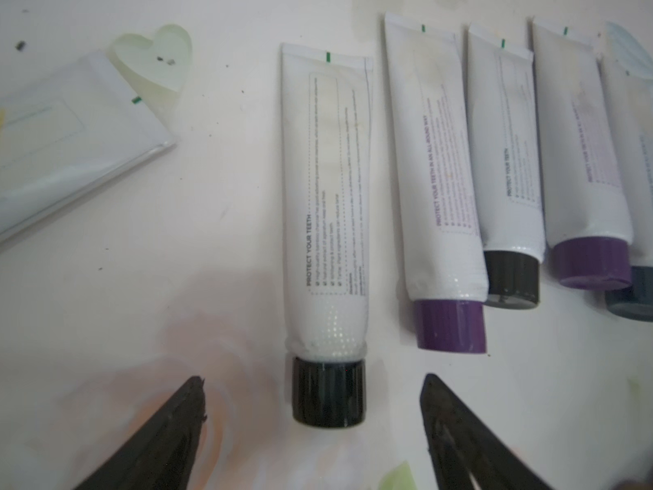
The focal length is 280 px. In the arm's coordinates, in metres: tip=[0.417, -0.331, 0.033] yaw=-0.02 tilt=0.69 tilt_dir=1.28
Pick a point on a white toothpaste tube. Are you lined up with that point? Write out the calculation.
White toothpaste tube: pixel (502, 109)
Going straight down, the gripper lands at: (318, 393)
Offset right in the picture ≈ 0.104 m
Offset up in the picture ≈ 0.124 m
Picture right, in the arm's axes = (cos(yaw), sin(yaw)) = (cos(-0.02), sin(-0.02)) = (1.000, -0.020)
Picture up, in the arm's axes = (-sin(yaw), cos(yaw)) = (0.020, 1.000)
Move = offset right × picture right + offset up × picture up = 0.104 × (1.000, -0.020) + 0.124 × (0.020, 1.000) = (0.106, 0.122) m
Goal = tip + move = (0.417, -0.331) + (0.106, 0.122) = (0.523, -0.209) m
Distance to move = √(0.106² + 0.122²) = 0.162 m
Lined up (within 0.02 m)? 0.162 ≥ 0.02, so no
